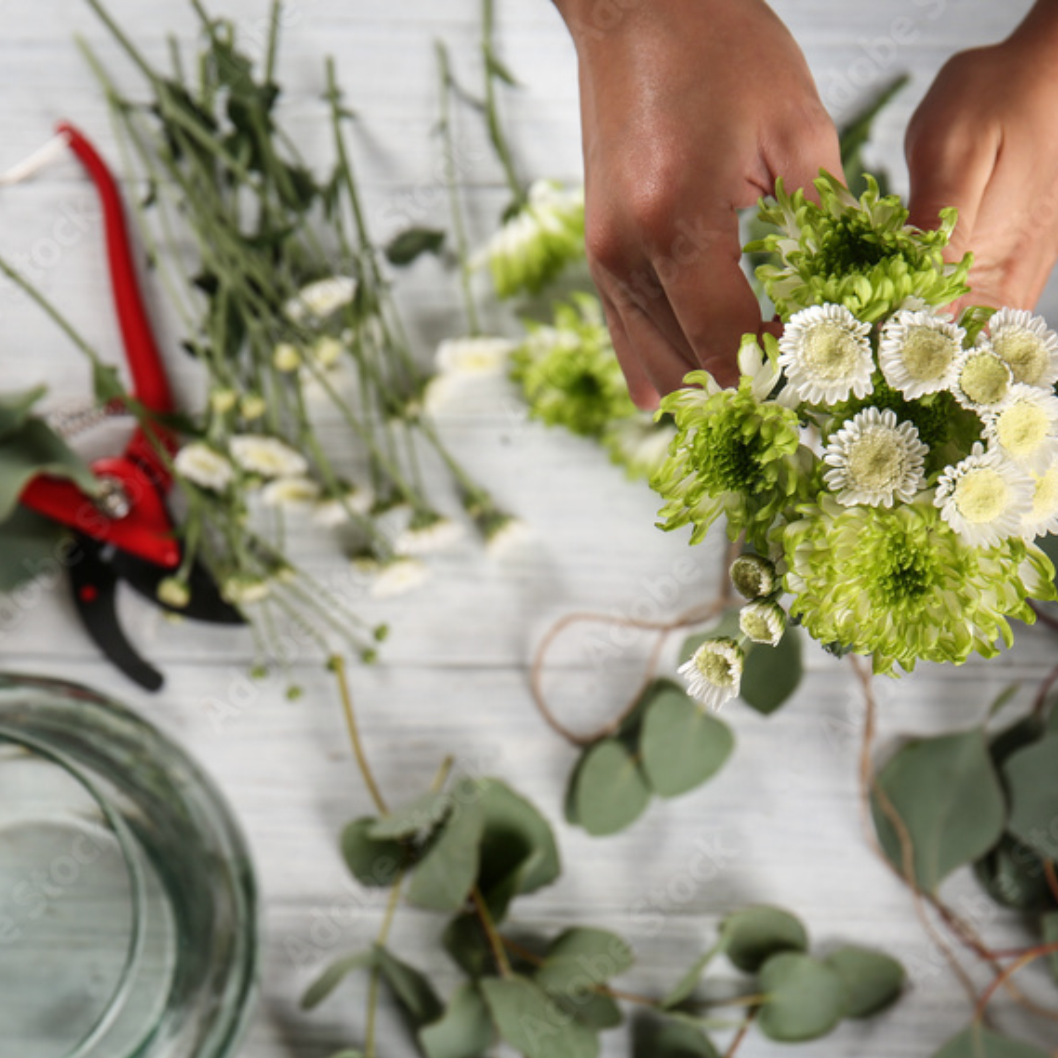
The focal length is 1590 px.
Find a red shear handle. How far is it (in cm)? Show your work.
Pixel: (123, 281)
Endpoints: (71, 125), (160, 411)
Size in pixels = √((160 − 71)² + (411 − 125)²) = 300 px
True size ≈ 11.3 cm
Distance = focal length × true size / size in pixels = 1590 × 11.3 / 300 = 59.9 cm
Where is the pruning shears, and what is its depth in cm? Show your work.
Pixel: (125, 480)
Endpoints: (58, 129), (158, 687)
Size in pixels = √((158 − 58)² + (687 − 129)²) = 567 px
True size ≈ 21.3 cm
Distance = focal length × true size / size in pixels = 1590 × 21.3 / 567 = 59.7 cm
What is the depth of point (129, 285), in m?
0.601
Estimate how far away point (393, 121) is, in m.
0.614
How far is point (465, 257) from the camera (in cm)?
60.7
